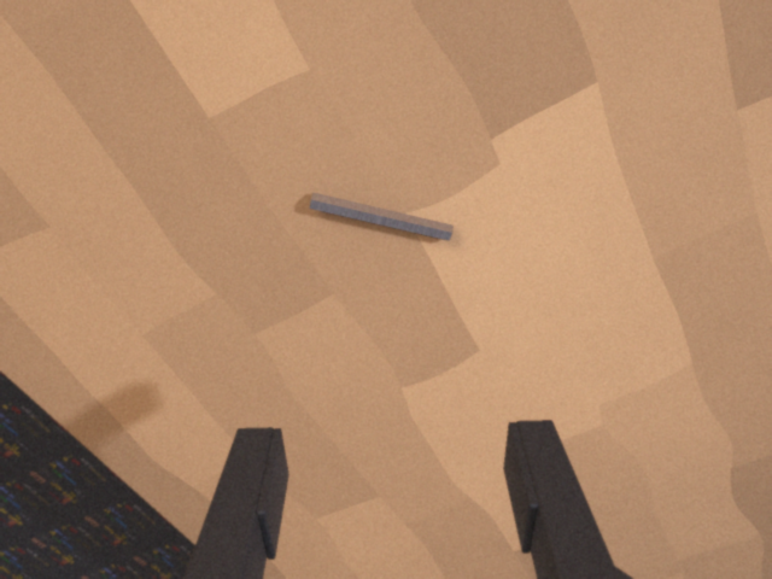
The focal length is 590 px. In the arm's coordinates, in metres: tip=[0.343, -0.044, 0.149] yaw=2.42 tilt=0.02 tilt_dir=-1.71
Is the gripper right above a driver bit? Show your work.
Driver bit: pixel (381, 216)
Going straight down, the gripper lands at: (392, 228)
Error right in the picture ≈ -0.004 m
Error up in the picture ≈ 0.006 m
Picture right, in the arm's axes = (cos(yaw), sin(yaw)) = (cos(2.42), sin(2.42)) = (-0.751, 0.661)
Picture up, in the arm's axes = (-sin(yaw), cos(yaw)) = (-0.661, -0.751)
Move = error right · picture right + error up · picture up = -0.004 · (-0.751, 0.661) + 0.006 · (-0.661, -0.751) = (-0.001, -0.007) m
Goal = tip + move = (0.343, -0.044) + (-0.001, -0.007) = (0.342, -0.051) m
Length of the move = √((-0.001)² + (-0.007)²) = 0.007 m
Lined up (within 0.02 m)? 0.007 < 0.02, so yes
